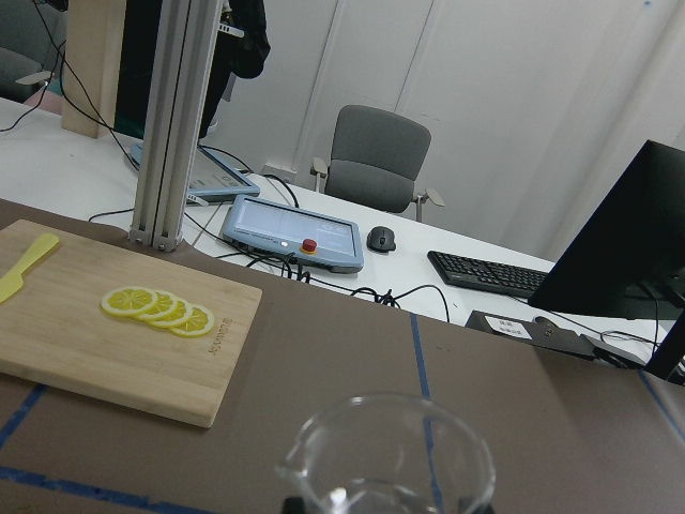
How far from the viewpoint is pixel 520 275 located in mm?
1285

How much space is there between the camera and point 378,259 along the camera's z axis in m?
1.153

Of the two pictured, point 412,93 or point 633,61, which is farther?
point 412,93

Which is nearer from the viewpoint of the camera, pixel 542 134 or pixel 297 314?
pixel 297 314

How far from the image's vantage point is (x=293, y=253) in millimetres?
989

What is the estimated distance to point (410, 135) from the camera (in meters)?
2.206

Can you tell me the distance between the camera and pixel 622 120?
219.2 cm

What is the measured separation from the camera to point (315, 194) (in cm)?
138.7

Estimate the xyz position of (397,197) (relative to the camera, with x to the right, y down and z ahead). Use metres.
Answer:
(0.244, -0.261, 2.239)

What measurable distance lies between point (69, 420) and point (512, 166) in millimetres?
2575

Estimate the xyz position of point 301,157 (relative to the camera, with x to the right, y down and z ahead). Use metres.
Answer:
(-0.226, -0.517, 2.630)

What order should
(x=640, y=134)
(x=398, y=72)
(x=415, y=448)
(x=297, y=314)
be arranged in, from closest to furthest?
(x=415, y=448) < (x=297, y=314) < (x=640, y=134) < (x=398, y=72)

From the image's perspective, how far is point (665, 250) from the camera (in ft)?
2.753

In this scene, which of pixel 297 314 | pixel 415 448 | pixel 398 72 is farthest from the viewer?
pixel 398 72

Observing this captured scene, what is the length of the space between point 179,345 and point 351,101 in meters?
2.165

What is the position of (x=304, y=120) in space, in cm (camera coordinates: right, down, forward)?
(-20.2, -69.2, 254.2)

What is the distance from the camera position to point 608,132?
7.395ft

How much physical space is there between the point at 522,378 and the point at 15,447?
61.1 cm

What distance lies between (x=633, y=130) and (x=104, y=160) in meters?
2.075

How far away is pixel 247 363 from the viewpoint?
56.8 centimetres

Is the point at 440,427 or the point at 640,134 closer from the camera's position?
the point at 440,427

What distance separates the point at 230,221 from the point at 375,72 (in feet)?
5.513

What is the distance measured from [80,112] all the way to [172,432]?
107.1 centimetres
